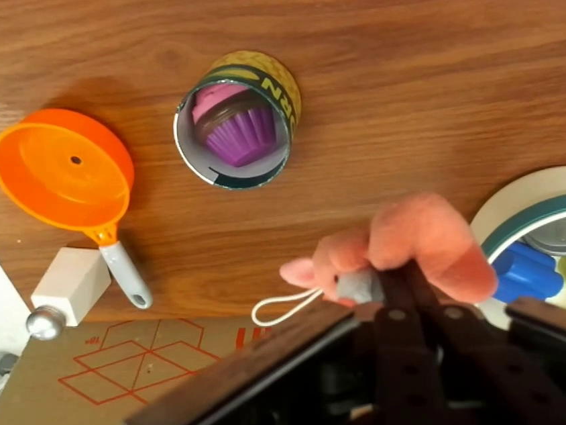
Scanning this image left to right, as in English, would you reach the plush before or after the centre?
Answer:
After
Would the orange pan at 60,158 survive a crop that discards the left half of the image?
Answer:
No
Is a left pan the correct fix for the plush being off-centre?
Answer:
No
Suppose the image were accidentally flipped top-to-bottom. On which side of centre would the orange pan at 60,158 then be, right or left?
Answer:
Left
